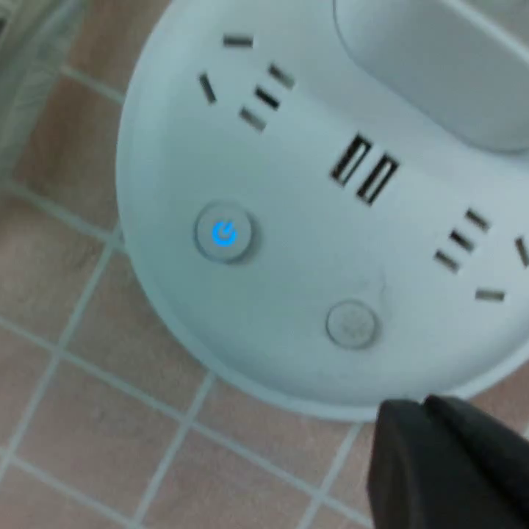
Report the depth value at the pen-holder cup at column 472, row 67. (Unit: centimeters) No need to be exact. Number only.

13

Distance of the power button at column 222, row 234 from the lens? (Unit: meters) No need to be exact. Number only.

0.18

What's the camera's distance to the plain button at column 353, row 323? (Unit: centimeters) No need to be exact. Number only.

18

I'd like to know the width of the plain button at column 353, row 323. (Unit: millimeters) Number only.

14

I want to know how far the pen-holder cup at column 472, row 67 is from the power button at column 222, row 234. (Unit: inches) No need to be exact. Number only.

3

